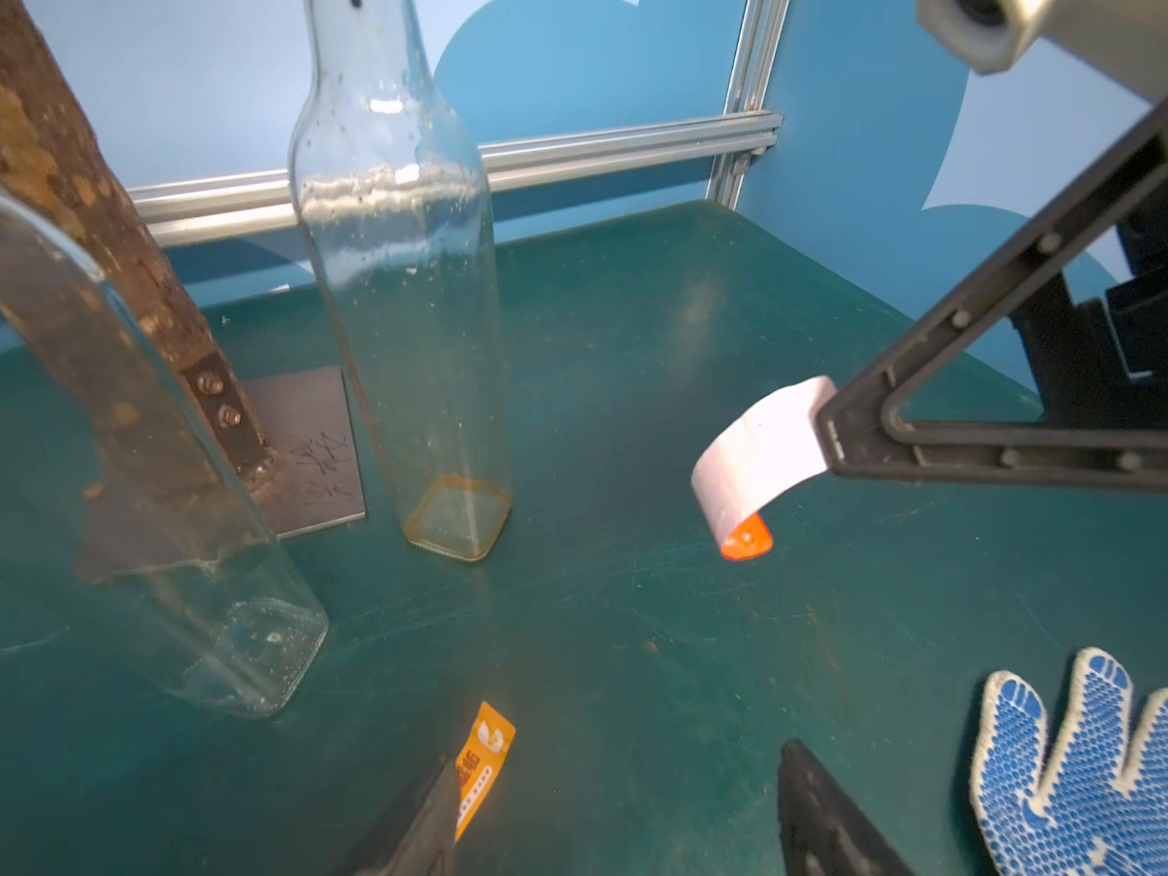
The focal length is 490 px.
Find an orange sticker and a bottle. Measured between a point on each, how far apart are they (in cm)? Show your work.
Orange sticker: pixel (493, 731), depth: about 22.9 cm
Bottle: pixel (390, 190), depth: about 15.0 cm
Offset across the image: about 19.3 cm
Depth offset = 22.9 - 15.0 = 7.9 cm
Distance = sqrt(offset across the image^2 + depth offset^2) = sqrt(19.3^2 + 7.9^2) = 20.9 cm
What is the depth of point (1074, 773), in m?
0.25
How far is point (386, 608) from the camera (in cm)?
26.0
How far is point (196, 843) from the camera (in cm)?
19.4
